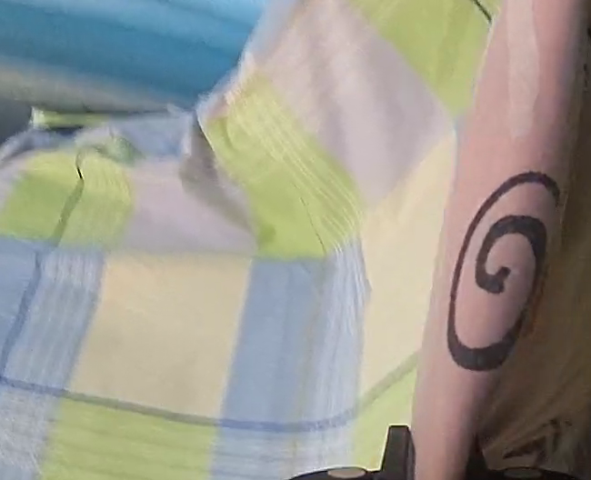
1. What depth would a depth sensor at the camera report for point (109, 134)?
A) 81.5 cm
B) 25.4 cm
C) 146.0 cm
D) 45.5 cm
A)
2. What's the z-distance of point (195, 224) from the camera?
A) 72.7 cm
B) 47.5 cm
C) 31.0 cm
A)
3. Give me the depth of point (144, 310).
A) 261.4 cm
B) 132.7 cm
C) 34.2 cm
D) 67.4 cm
D)
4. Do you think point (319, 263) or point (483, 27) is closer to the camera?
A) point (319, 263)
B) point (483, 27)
B)
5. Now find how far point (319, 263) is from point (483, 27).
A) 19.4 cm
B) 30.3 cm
B)
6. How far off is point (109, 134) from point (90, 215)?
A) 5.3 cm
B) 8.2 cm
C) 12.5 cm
C)
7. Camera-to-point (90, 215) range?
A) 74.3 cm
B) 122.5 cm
A)
